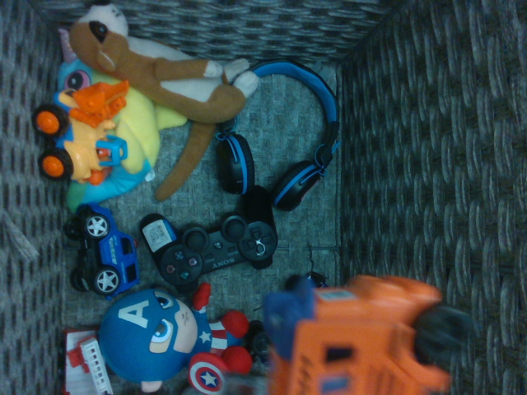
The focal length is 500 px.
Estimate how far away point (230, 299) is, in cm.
28.2
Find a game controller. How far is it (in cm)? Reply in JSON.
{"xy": [245, 238], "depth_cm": 26.0}
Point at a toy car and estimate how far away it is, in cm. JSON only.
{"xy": [107, 271], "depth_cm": 23.9}
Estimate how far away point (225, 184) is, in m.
0.264
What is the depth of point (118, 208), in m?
0.262
